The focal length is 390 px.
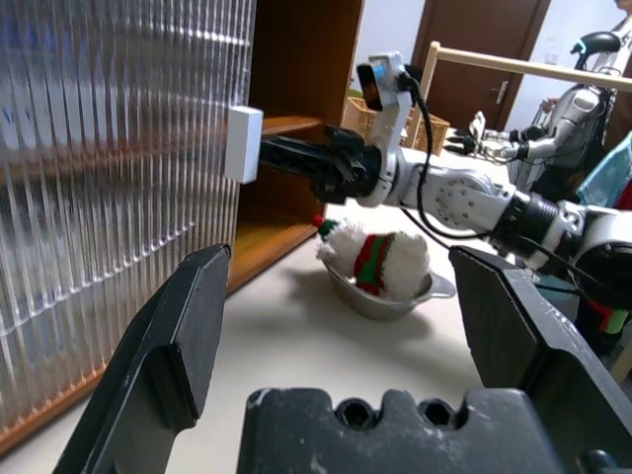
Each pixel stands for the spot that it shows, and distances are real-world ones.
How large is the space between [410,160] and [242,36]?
0.616ft

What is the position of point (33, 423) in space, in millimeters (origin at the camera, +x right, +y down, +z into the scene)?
(-166, 108, 224)

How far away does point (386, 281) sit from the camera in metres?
0.40

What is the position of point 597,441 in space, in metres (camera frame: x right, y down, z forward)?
(0.046, 0.033, 0.062)

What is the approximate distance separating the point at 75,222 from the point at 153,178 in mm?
60

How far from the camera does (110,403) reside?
0.198ft

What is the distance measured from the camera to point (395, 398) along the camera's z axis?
0.201 feet

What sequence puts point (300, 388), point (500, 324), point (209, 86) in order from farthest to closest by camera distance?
point (209, 86)
point (500, 324)
point (300, 388)

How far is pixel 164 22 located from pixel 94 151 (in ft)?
0.30

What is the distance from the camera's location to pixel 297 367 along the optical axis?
30.9cm

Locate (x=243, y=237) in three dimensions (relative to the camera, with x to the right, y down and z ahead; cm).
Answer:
(-9.0, -0.2, 48.0)

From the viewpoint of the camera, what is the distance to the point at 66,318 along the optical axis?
0.24 metres

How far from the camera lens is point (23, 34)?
0.17 m

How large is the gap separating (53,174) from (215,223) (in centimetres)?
15.1

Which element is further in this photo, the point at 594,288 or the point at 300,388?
the point at 594,288

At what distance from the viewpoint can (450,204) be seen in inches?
14.37

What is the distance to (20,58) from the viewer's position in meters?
0.18

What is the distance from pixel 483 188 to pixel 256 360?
0.25m

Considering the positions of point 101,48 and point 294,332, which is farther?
point 294,332

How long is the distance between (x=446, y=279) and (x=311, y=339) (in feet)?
0.55

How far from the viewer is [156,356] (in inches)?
2.63

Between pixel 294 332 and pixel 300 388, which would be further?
pixel 294 332

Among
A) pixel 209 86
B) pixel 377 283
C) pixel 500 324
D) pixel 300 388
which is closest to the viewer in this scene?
pixel 300 388
